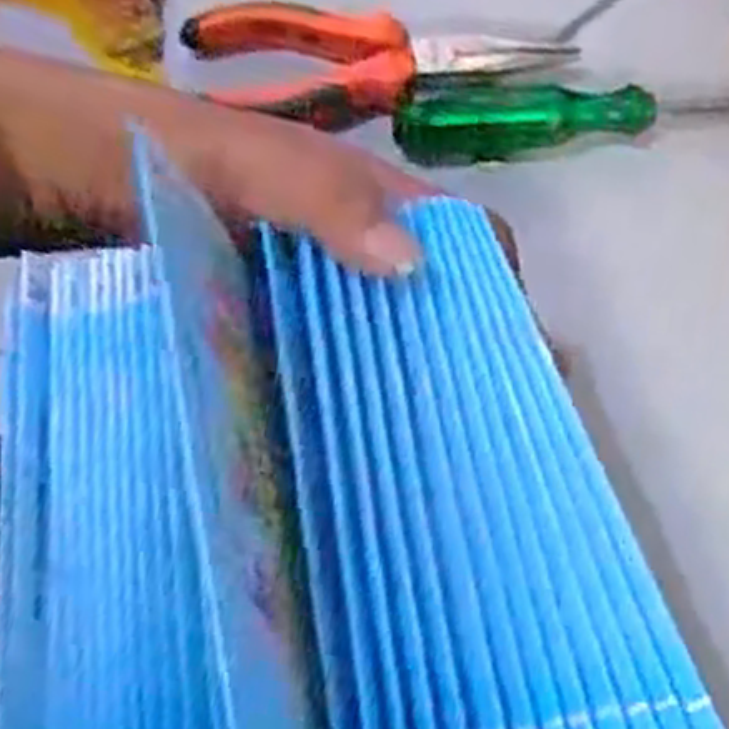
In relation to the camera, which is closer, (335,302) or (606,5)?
(335,302)

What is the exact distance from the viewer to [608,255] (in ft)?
1.697

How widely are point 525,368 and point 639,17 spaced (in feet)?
0.775

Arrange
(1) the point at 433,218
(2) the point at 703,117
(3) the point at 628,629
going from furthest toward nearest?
(2) the point at 703,117
(1) the point at 433,218
(3) the point at 628,629

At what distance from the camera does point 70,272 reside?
39.6 centimetres

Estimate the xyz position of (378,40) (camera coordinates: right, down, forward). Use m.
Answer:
(0.006, -0.130, 0.522)

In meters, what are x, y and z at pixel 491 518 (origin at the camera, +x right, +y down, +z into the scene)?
(0.035, 0.042, 0.350)

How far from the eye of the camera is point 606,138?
1.675 feet

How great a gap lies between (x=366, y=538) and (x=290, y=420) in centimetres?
4.2

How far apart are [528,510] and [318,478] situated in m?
0.060

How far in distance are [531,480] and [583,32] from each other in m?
0.250

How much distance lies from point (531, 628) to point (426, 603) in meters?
0.029

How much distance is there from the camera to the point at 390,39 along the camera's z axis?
52.2cm

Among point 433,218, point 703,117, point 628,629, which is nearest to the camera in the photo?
point 628,629

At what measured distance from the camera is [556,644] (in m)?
0.335

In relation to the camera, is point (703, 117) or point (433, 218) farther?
point (703, 117)

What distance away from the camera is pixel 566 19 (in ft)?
1.772

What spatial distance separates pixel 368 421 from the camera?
36.4 cm

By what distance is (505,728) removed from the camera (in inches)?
12.93

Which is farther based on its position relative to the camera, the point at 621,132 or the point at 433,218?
the point at 621,132

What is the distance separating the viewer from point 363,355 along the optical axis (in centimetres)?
36.6

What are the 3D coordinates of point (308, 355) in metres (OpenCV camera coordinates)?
(-0.016, -0.003, 0.372)

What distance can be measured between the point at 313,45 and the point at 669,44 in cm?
14.6
